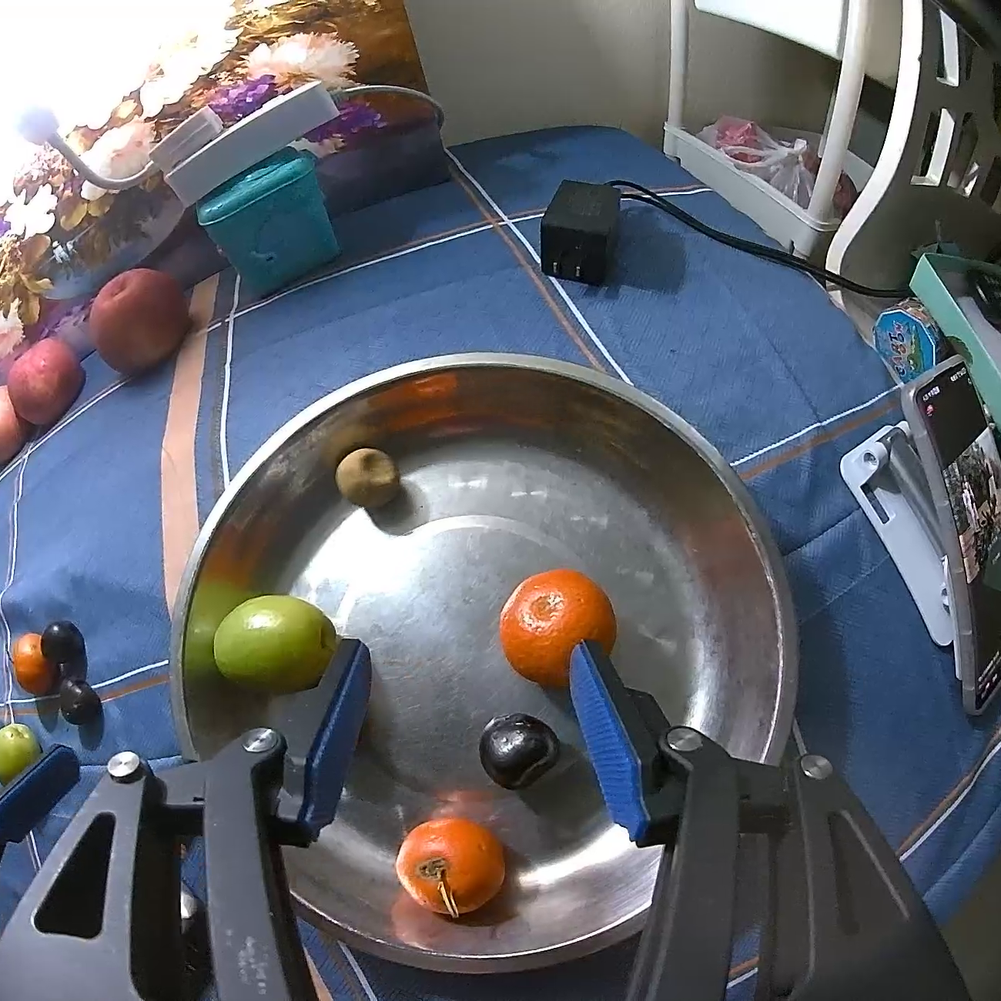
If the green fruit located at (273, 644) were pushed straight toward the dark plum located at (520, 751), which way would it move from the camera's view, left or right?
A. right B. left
A. right
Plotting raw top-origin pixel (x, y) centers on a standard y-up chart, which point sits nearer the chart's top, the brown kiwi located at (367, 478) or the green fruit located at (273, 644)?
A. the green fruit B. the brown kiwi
A. the green fruit
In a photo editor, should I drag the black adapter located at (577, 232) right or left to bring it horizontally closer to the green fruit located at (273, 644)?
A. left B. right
A. left
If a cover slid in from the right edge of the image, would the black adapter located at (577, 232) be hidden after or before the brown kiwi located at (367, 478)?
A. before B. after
A. before
